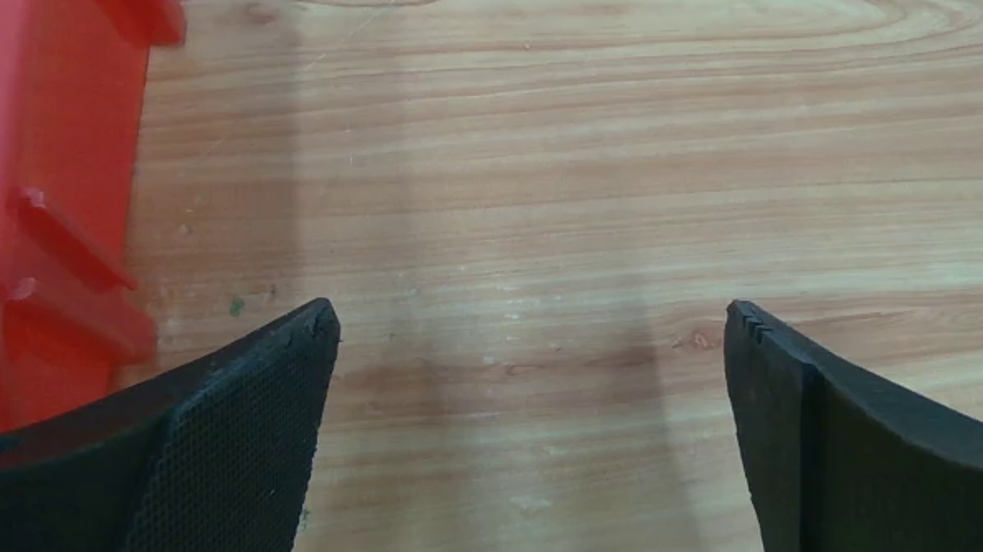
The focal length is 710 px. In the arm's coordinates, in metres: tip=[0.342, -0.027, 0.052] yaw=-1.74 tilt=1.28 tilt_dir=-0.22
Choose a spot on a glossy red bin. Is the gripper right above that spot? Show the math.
Glossy red bin: pixel (23, 7)
Going straight down, the gripper lands at: (508, 363)
Gap right in the image ≈ -0.089 m
Gap up in the image ≈ 0.036 m
Image right, in the arm's axes = (cos(yaw), sin(yaw)) = (cos(-1.74), sin(-1.74)) = (-0.168, -0.986)
Image up, in the arm's axes = (-sin(yaw), cos(yaw)) = (0.986, -0.168)
Move = gap right × image right + gap up × image up = -0.089 × (-0.168, -0.986) + 0.036 × (0.986, -0.168) = (0.050, 0.082) m
Goal = tip + move = (0.342, -0.027) + (0.050, 0.082) = (0.392, 0.055) m
Distance to move = √(0.050² + 0.082²) = 0.096 m
Lined up (within 0.02 m)? 0.096 ≥ 0.02, so no
